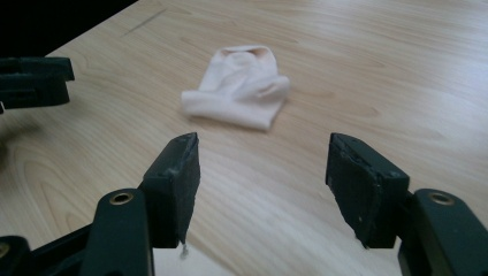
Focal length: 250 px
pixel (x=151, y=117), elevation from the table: 0 mm.
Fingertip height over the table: 81 mm.
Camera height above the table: 176 mm.
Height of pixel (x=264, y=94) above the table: 19 mm.
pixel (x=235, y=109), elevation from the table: 16 mm.
